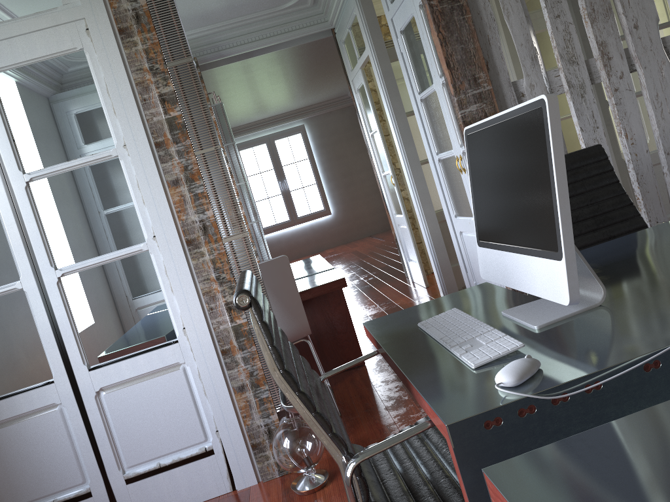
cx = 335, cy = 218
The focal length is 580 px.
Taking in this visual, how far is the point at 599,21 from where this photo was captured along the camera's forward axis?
2.68 meters

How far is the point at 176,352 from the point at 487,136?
1.76 m

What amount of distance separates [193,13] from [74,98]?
287 cm

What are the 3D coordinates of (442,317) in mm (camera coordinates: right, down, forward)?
(289, 267, 1557)

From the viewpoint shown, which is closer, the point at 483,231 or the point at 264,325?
the point at 264,325

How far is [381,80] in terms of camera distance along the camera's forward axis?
15.9 ft

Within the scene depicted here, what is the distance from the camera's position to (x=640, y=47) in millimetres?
2710

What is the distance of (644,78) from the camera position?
8.91 ft

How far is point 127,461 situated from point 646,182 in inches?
106

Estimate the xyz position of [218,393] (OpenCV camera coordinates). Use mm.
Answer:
(-516, 776, 2573)

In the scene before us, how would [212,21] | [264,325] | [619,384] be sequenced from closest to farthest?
[619,384] → [264,325] → [212,21]

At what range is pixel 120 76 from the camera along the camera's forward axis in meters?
2.51

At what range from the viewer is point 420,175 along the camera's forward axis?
4.88 meters

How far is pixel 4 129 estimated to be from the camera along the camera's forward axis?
8.09ft

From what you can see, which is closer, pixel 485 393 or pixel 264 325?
pixel 485 393

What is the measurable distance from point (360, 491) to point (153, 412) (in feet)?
5.57

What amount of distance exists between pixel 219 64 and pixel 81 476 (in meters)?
4.60

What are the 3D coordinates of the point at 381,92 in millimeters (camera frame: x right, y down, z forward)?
(391, -1071, 4912)

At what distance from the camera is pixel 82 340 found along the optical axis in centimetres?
253

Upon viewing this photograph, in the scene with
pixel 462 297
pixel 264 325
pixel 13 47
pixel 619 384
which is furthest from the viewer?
pixel 13 47

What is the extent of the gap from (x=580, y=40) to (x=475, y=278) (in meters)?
1.87

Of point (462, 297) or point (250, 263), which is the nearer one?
point (462, 297)

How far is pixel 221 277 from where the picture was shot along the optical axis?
2555mm
